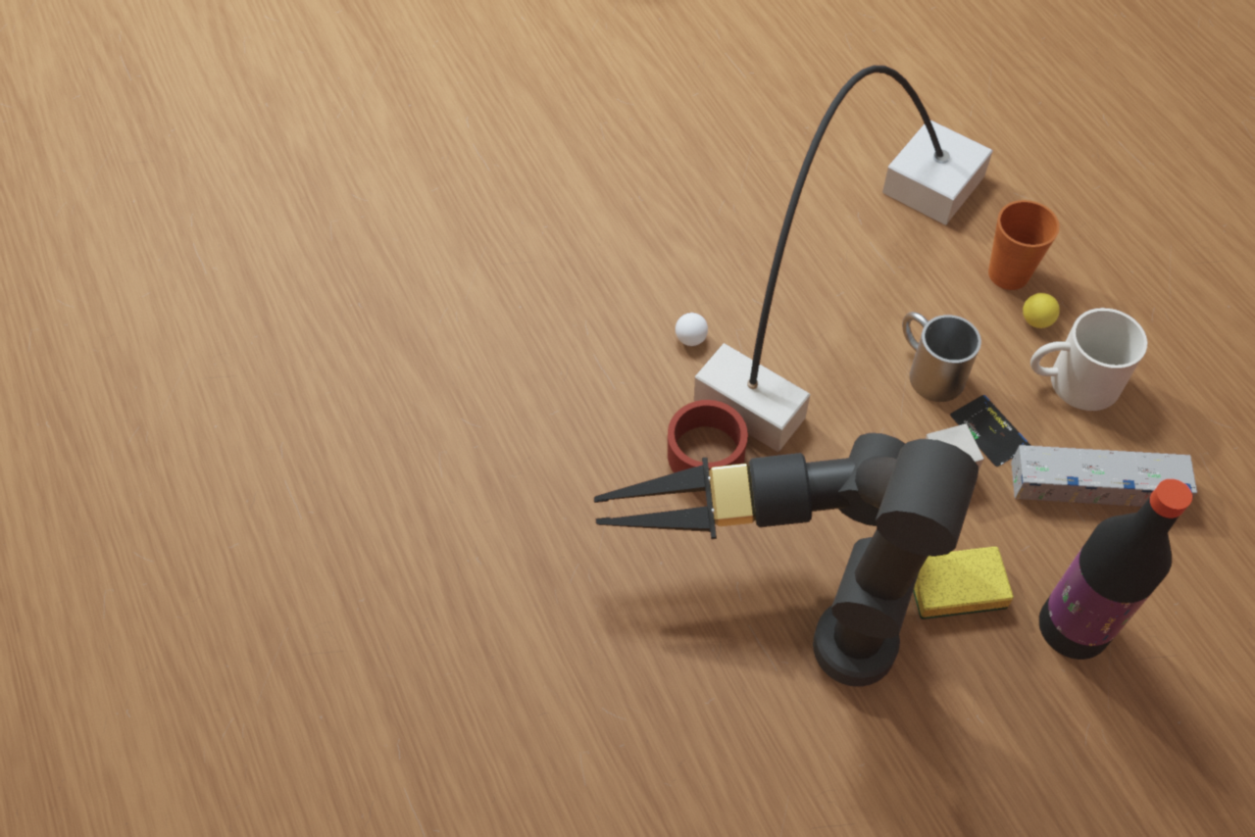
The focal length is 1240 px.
Tell me the distance between the camera and the box at pixel (1095, 474). (in feet)
About 4.6 ft.

Is the bottle at pixel (1113, 575) more distant from the camera than 6 ft? Reply YES or NO.
NO.

From this vantage point, how far off is the mug at pixel (1104, 346)? (in feet)
About 4.9 ft.

Is the spot at (828, 503) less than 2 ft away from where the picture was taken? Reply YES or NO.
NO.

Report the depth value at the sponge at pixel (962, 584). (in feet)
About 4.4 ft.

What depth would a depth sensor at the camera report for the spot at (219, 116)? (in feet)
About 5.8 ft.

Tell me the distance from the viewpoint to the spot at (847, 644). (in feet)
About 4.2 ft.

